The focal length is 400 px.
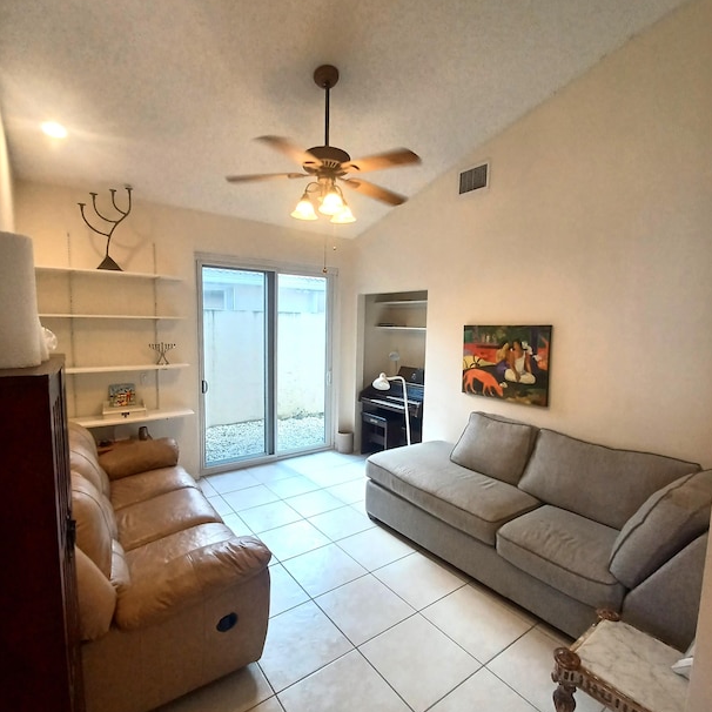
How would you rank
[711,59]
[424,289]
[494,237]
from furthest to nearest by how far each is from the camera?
1. [424,289]
2. [494,237]
3. [711,59]

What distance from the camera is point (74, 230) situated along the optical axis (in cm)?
328

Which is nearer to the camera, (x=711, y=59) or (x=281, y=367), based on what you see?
(x=711, y=59)

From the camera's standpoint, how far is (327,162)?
209cm

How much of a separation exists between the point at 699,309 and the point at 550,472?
51.6 inches

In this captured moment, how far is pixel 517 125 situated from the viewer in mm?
3093

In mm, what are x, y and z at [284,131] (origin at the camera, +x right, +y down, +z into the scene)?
(-508, -1601, 2838)

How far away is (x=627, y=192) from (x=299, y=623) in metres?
3.28

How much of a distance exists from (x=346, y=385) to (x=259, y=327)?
135 cm

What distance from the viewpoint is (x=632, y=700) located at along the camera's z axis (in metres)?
1.34

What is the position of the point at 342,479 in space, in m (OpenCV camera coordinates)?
(-0.14, 1.31, 4.16)

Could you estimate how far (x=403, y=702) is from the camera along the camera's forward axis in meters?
1.74

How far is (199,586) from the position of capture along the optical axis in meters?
1.61

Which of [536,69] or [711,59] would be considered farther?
[536,69]

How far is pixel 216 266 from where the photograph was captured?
13.3 ft

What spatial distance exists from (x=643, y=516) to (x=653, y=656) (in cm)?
61

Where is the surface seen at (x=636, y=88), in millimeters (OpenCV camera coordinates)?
(1727, -1647, 2481)

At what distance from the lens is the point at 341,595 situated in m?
2.40

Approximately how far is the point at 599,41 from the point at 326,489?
398cm

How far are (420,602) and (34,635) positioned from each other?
207 centimetres

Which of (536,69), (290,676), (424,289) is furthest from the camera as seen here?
(424,289)

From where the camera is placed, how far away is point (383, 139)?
9.99ft

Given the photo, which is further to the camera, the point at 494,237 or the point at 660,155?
the point at 494,237
